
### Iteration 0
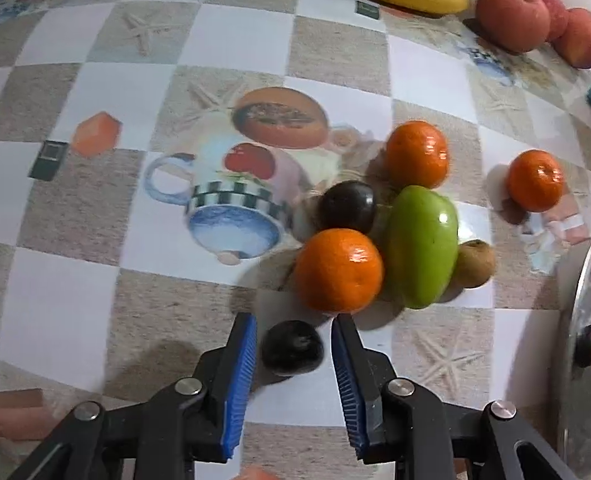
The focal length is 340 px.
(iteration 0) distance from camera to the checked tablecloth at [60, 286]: 0.139m.

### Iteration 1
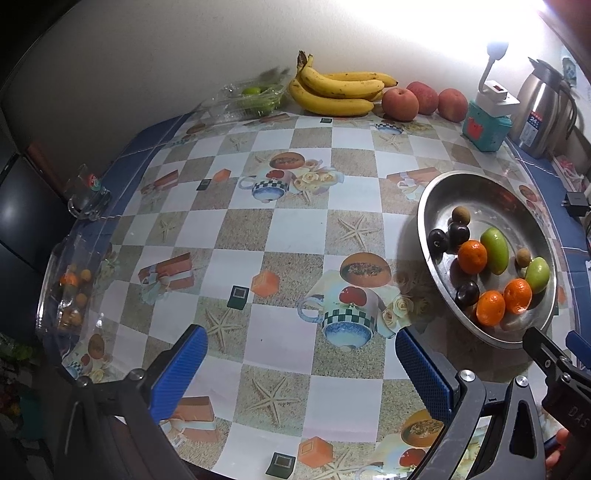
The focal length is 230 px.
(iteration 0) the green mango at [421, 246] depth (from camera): 0.139m.
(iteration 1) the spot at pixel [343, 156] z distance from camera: 0.310m.
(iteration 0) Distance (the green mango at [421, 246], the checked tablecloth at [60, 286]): 0.170m.
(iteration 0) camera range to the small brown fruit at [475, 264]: 0.153m.
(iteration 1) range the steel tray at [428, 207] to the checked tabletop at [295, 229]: 0.160m.
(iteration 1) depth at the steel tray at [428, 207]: 0.227m.
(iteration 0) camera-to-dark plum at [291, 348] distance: 0.130m.
